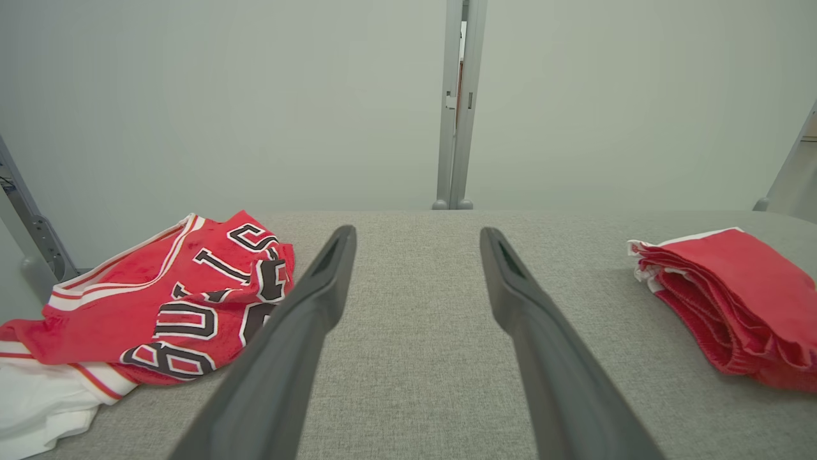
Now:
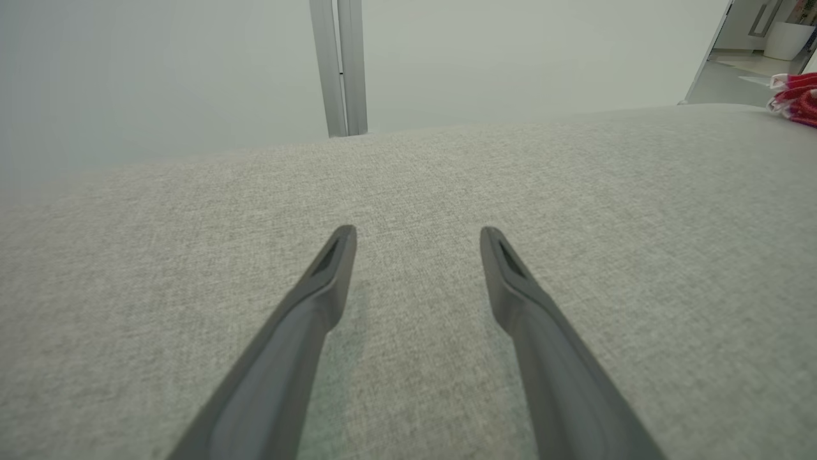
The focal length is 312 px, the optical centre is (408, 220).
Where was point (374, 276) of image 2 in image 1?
[474, 278]
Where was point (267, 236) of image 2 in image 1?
[431, 257]
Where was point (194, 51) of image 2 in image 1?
[367, 141]
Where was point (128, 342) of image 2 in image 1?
[393, 282]
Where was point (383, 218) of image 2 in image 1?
[479, 258]
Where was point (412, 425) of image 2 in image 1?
[484, 318]
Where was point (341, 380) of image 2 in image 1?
[463, 304]
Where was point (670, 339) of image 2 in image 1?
[586, 319]
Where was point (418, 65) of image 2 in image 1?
[509, 157]
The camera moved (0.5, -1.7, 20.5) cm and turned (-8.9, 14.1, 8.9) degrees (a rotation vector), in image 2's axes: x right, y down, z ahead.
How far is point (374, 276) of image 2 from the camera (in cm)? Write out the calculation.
Same point in image 1: (474, 278)
Lens distortion: small
Without the rotation = (474, 278) rotated by (8.9, -14.1, -8.9) degrees = (400, 223)
Parallax in y = 223 - 276 = -53 px
Pixels from centre = 223 - 220 = 3 px
Depth = (focal length × move down - pixels from centre × move ahead) / parallax = (312 × (-1.7) - 3 × 20.5) / (-53) = (-530.4 - 61.5) / (-53) = -591.9 / (-53) = 11.2 cm
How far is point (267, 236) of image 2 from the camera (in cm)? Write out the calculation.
Same point in image 1: (431, 257)
Lens distortion: small
Without the rotation = (431, 257) rotated by (8.9, -14.1, -8.9) degrees = (356, 210)
Parallax in x = 356 - 267 = 89 px
Pixels from centre = 356 - 408 = -52 px
Depth = (focal length × move right - pixels from centre × move ahead) / parallax = (312 × 0.5 - (-52) × 20.5) / 89 = (156 - (-1066)) / 89 = 1222 / 89 = 13.7 cm
